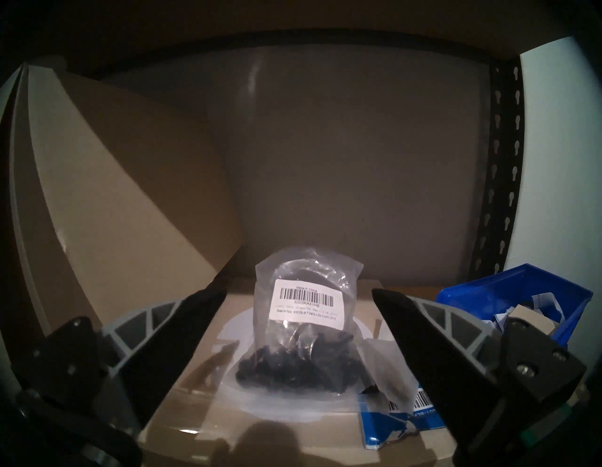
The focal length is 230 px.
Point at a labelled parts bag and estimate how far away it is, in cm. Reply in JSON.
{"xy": [306, 331], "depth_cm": 13.7}
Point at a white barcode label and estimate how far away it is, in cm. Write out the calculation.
Position in the image: (297, 300)
Edges: (272, 298), (343, 309)
Size in the image = √((343 − 272)² + (309 − 298)²) = 72 px
True size ≈ 4.9 cm
Depth = focal length × true size ÷ size in the image = 230 × 4.9 ÷ 72 = 15.7 cm
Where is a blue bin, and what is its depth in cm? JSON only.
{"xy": [485, 297], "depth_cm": 22.1}
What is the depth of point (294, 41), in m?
0.28
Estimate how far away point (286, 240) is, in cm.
37.0
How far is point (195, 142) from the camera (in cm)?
25.2
